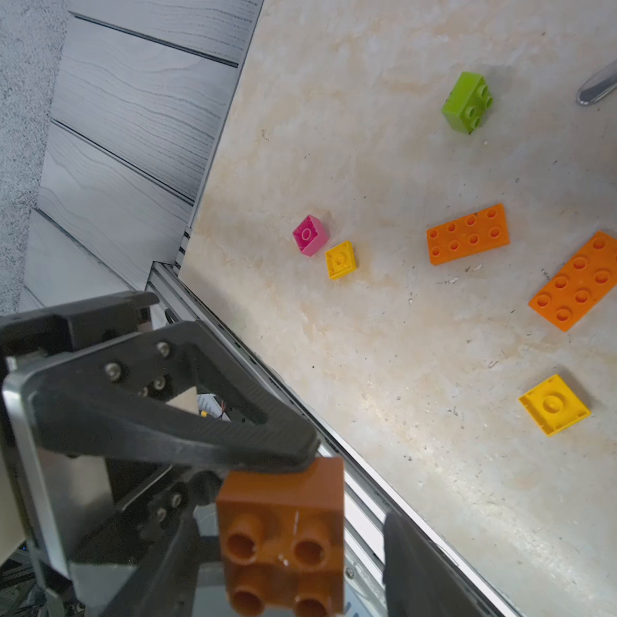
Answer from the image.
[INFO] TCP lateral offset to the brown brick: left: 0.3 cm
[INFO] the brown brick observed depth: 8.3 cm
